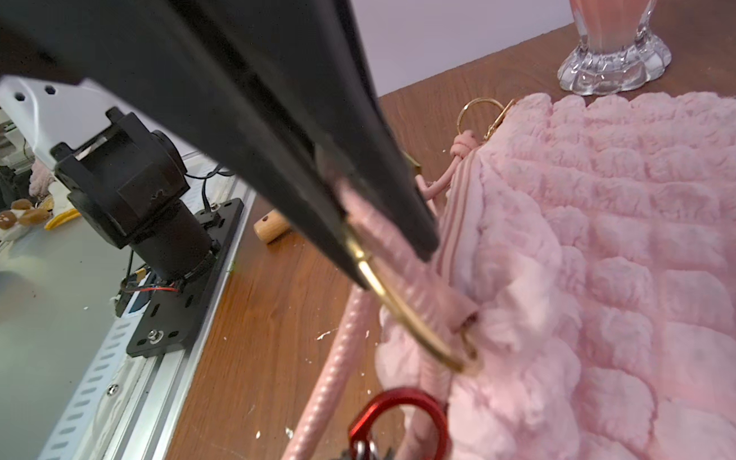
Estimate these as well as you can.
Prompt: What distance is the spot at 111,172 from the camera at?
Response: Approximately 30.4 cm.

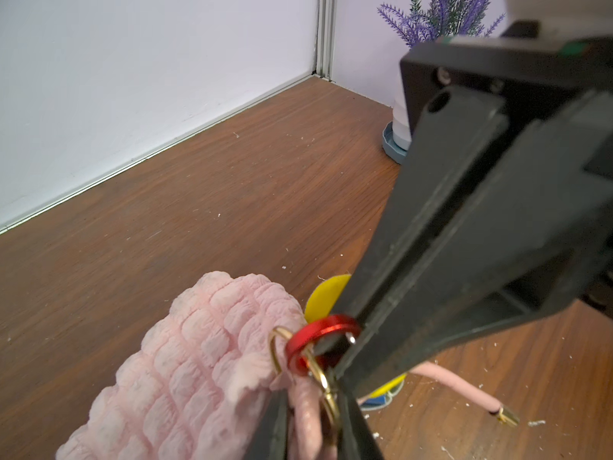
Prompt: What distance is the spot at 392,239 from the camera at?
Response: Approximately 7.2 cm.

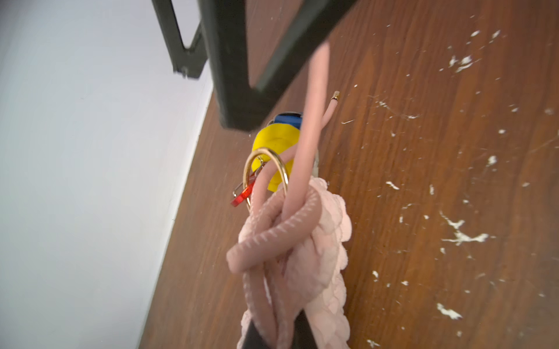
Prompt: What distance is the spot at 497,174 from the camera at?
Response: Approximately 14.4 cm.

